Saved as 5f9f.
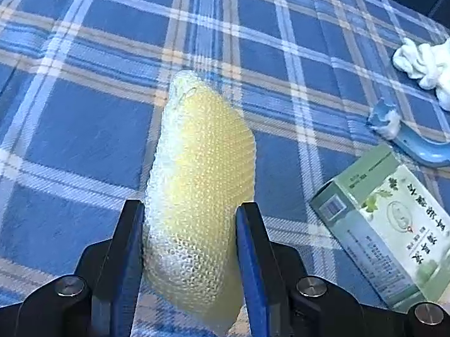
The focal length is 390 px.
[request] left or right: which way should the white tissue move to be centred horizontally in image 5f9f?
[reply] Left
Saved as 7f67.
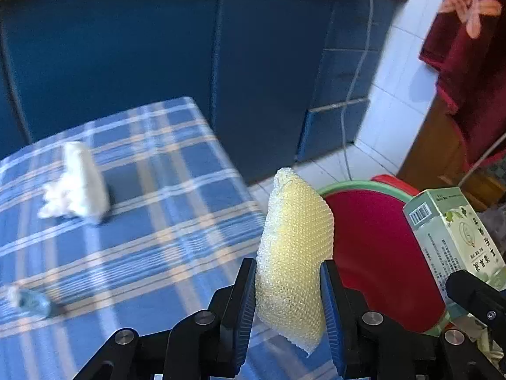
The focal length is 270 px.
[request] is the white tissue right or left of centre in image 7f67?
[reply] Left
